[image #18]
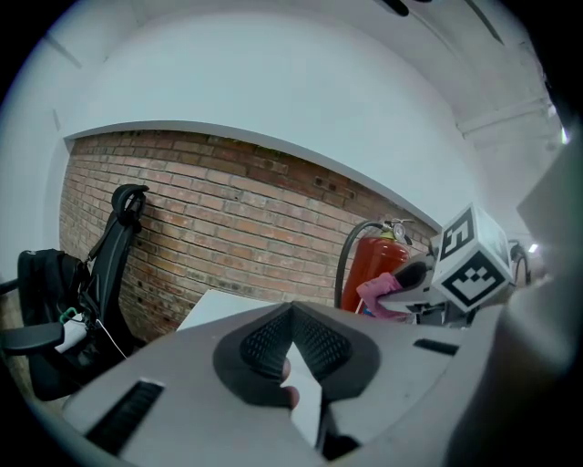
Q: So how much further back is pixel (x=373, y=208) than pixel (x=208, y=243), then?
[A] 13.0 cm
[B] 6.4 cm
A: A
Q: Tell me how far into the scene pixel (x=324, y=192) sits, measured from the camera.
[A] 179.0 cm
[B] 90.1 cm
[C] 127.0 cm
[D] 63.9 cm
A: D
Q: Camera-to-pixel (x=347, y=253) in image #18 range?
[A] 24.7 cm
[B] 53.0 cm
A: A
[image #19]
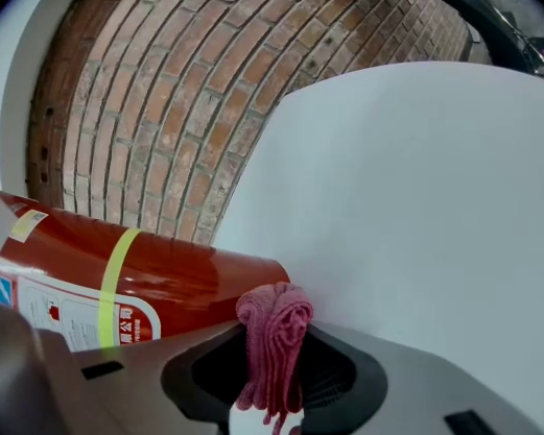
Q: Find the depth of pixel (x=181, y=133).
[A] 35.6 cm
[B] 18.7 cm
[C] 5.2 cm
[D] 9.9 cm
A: A
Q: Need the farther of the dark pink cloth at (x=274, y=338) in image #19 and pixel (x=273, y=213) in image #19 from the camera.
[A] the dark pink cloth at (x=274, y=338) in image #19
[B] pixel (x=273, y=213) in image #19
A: B
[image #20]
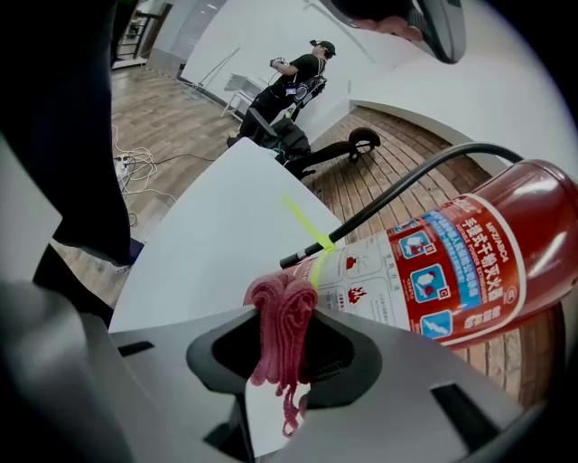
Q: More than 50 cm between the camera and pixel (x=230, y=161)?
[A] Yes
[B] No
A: B
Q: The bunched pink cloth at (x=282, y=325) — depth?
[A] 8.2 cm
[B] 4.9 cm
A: A
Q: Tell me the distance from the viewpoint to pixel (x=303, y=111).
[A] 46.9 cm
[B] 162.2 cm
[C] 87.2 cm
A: B
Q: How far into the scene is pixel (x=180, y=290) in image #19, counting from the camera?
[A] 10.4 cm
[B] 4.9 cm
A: A
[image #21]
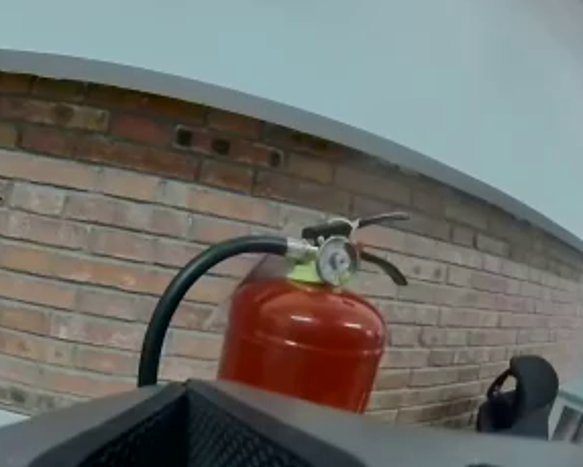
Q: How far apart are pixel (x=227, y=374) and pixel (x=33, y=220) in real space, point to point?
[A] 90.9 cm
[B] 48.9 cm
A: B
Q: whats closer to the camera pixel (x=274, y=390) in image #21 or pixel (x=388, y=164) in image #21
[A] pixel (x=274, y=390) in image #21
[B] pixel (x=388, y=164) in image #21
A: A
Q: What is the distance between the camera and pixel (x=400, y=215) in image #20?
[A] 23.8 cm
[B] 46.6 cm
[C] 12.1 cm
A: B
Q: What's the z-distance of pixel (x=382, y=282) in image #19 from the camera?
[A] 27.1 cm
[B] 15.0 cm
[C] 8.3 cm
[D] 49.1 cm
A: C
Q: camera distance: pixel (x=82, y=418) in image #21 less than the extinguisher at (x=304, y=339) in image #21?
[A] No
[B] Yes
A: B
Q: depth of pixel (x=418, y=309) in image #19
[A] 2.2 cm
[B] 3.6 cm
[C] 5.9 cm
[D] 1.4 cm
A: C
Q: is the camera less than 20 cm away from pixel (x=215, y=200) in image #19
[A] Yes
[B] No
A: B
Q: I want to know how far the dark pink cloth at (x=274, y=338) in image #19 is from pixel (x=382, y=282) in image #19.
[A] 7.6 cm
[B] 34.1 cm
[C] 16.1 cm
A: A
